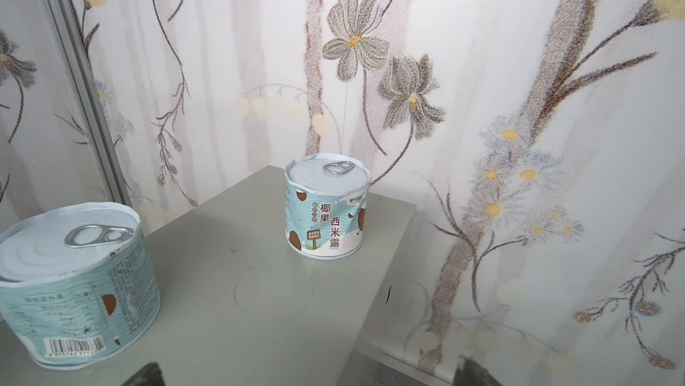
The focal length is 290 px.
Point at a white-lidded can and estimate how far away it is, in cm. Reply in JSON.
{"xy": [65, 268], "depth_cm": 15.2}
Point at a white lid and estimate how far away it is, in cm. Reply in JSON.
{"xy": [33, 254], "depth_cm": 15.9}
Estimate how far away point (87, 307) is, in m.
0.157
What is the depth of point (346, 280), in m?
0.237
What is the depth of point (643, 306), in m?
0.379
